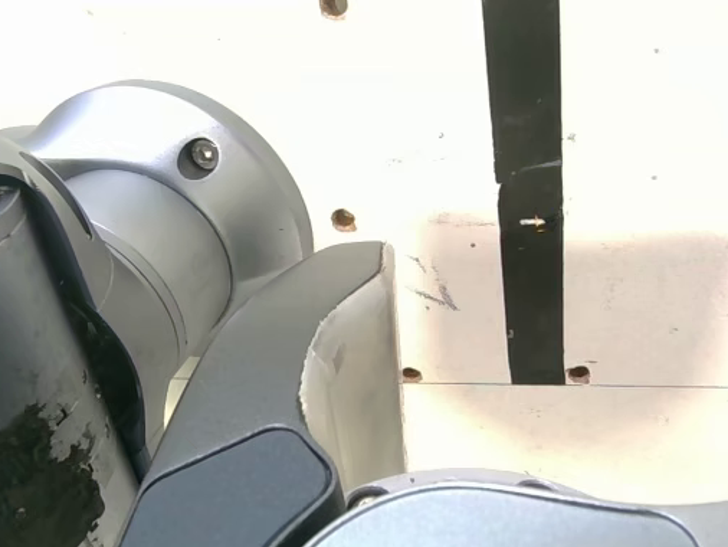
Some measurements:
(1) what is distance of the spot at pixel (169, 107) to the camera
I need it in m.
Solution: 0.178
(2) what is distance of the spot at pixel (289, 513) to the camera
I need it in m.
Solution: 0.063
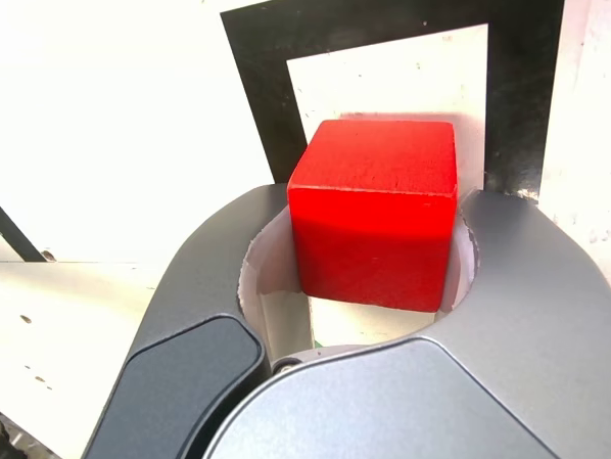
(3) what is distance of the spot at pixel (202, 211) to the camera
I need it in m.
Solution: 0.186
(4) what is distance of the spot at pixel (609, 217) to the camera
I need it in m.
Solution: 0.139
